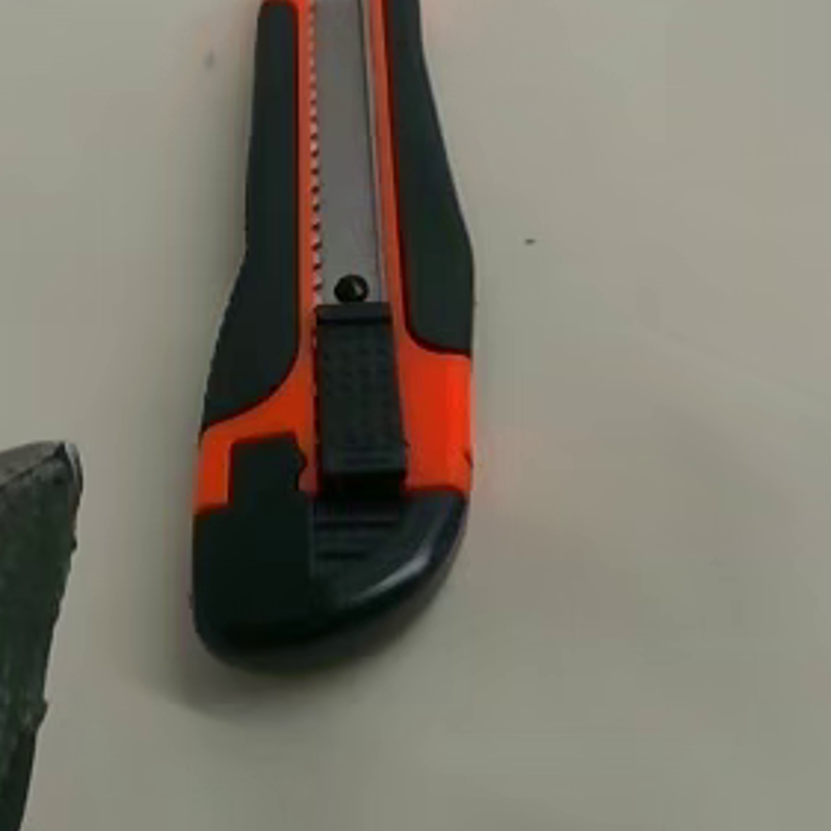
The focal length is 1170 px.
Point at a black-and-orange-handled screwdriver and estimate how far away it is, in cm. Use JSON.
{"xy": [338, 400], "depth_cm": 16.5}
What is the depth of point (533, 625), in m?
0.157
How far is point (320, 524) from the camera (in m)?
0.157
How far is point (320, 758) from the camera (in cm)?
14.9
